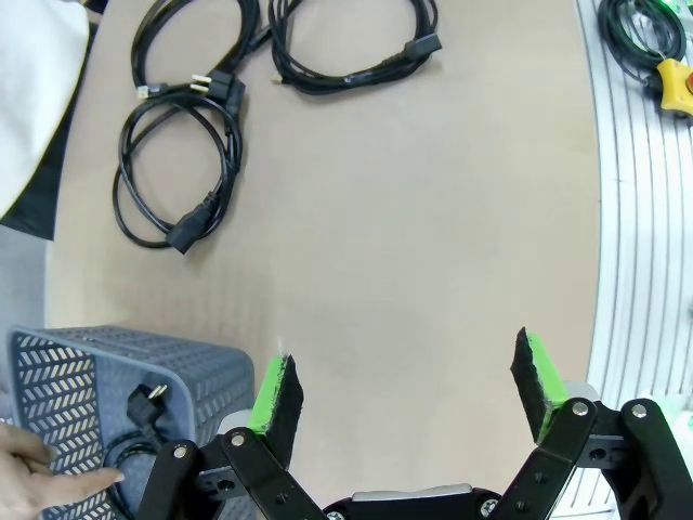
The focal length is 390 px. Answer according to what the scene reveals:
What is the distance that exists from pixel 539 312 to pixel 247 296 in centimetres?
26.1

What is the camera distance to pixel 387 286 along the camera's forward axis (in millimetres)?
332

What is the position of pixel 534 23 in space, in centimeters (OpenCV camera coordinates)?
(18.8, -24.5, 31.2)

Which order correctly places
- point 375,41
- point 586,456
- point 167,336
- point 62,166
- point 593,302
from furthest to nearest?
point 62,166, point 167,336, point 375,41, point 593,302, point 586,456

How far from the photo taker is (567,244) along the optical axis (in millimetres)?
308

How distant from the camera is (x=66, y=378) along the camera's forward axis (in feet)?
1.083

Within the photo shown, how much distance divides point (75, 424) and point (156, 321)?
162 millimetres

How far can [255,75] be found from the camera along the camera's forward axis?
354 millimetres

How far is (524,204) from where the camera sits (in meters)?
0.315

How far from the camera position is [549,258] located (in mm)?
311

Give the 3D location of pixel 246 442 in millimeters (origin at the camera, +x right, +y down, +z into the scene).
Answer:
(-26, 45, 92)

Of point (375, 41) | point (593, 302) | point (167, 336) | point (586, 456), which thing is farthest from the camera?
point (167, 336)

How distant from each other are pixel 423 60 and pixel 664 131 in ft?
1.307

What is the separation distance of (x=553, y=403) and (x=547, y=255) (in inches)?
9.81

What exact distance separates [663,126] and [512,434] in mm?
480

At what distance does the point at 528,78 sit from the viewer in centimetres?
31.4

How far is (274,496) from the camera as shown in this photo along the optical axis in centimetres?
7.3

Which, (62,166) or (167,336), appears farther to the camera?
(62,166)

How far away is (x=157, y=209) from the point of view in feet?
1.210

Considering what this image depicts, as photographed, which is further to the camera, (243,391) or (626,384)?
(626,384)

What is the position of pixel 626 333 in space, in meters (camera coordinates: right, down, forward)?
(0.363, 0.087, 0.417)

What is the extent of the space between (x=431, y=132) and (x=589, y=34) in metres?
0.359

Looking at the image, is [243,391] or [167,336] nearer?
[243,391]
